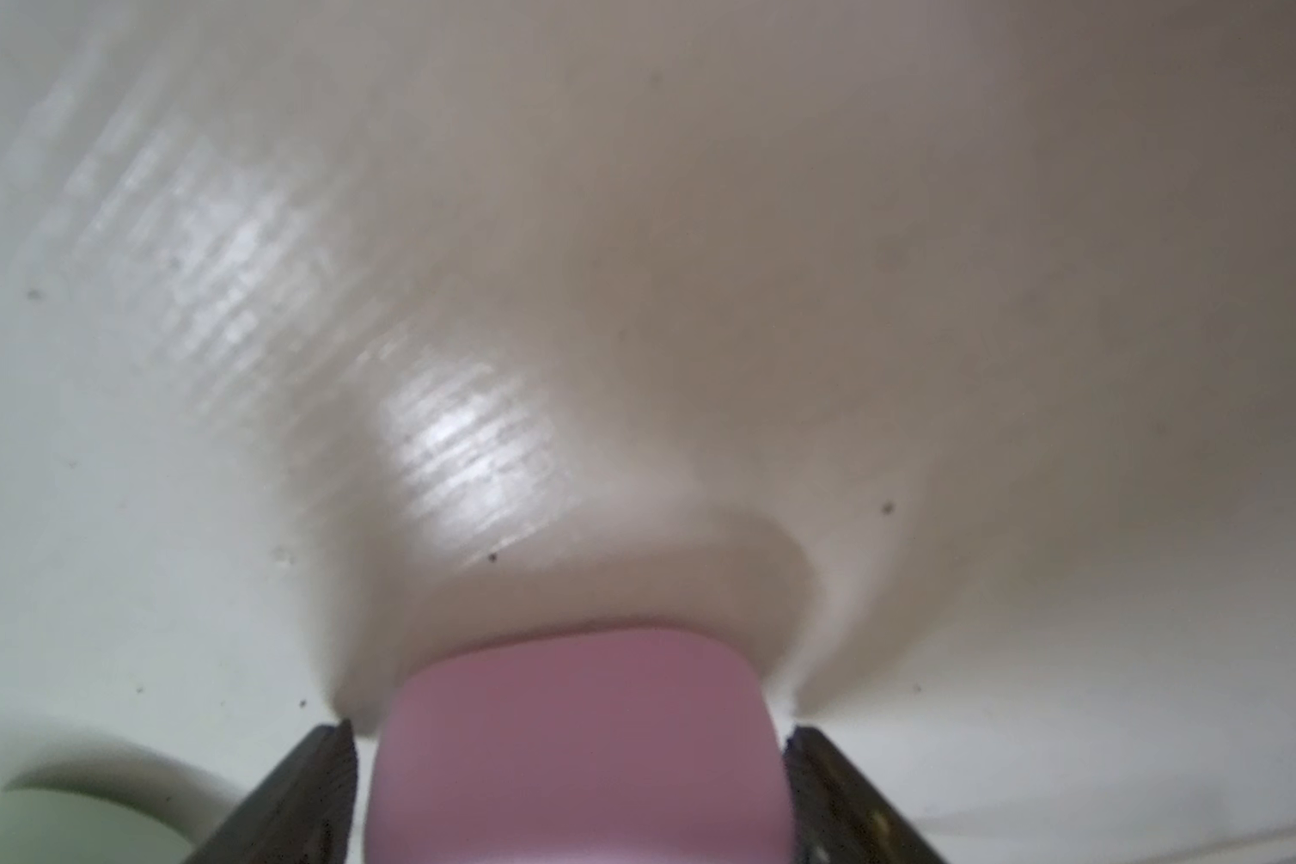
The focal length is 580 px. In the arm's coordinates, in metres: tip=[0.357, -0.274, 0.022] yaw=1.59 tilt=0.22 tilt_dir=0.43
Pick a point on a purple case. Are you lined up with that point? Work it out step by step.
Purple case: pixel (573, 792)
Spot straight below the gripper: (563, 712)
Error right in the image: about 0.000 m
Error up in the image: about 0.025 m (measured parallel to the ground, though from here the point appears below the landing spot)
Image right, in the arm's axes = (cos(yaw), sin(yaw)) = (cos(1.59), sin(1.59)) = (-0.019, 1.000)
Image up, in the arm's axes = (-sin(yaw), cos(yaw)) = (-1.000, -0.019)
Move = error right * image right + error up * image up = 0.000 * (-0.019, 1.000) + 0.025 * (-1.000, -0.019) = (-0.025, 0.000) m
Target = tip + move = (0.357, -0.274) + (-0.025, 0.000) = (0.332, -0.274) m
Distance to move = sqrt((-0.025)^2 + 0.000^2) = 0.025 m
Lined up (within 0.02 m)? 0.025 >= 0.02, so no
